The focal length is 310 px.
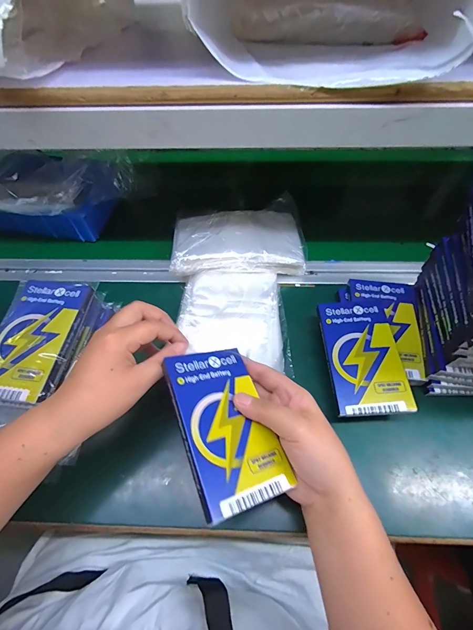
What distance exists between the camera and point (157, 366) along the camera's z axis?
283mm

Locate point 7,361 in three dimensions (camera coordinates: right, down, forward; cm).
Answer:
(-22.6, 4.6, 30.9)

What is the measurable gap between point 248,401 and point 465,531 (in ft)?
0.781

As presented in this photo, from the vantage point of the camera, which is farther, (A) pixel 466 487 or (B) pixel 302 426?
(A) pixel 466 487

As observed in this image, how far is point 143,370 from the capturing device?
0.898 feet

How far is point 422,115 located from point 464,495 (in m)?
0.367

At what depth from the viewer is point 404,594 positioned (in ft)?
0.737

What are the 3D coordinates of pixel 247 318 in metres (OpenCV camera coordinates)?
(0.014, 0.004, 0.390)

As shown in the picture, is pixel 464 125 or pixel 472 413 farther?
pixel 472 413

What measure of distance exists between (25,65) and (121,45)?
0.201m

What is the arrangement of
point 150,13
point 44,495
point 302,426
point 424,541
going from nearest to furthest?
1. point 302,426
2. point 424,541
3. point 44,495
4. point 150,13

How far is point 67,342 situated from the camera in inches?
12.69

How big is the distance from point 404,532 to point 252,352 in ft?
0.732

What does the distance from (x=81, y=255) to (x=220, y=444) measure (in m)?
0.403

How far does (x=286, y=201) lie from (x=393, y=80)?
0.756 ft

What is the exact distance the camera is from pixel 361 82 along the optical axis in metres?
0.276

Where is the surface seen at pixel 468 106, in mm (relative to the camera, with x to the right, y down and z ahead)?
(211, -190, 284)

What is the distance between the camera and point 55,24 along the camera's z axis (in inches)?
12.46

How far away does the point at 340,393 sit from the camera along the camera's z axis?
1.084ft

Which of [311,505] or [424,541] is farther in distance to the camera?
[424,541]

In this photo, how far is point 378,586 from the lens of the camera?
228 millimetres

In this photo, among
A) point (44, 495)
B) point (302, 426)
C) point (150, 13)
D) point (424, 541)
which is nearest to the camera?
point (302, 426)

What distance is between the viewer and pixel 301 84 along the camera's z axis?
284mm
